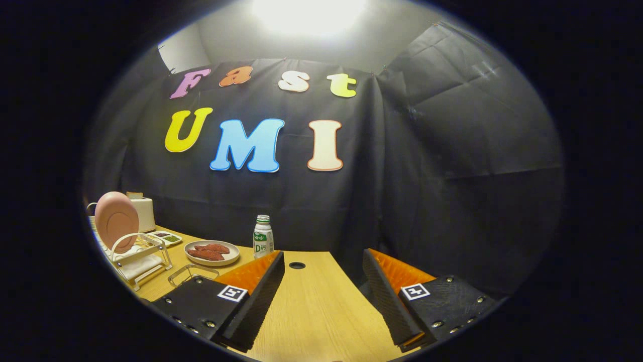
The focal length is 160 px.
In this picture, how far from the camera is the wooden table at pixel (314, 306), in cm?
23.8
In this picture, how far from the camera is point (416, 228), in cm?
53.6
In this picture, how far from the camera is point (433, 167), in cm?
49.7
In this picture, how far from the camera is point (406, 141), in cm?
63.4
